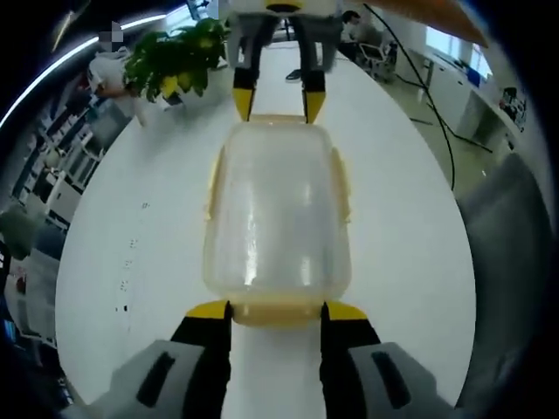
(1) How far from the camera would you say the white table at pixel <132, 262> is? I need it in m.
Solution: ~0.257 metres
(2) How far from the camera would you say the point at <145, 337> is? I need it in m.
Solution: ~0.189 metres
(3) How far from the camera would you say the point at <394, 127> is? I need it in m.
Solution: ~0.313 metres
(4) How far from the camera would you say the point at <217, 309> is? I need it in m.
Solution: ~0.094 metres
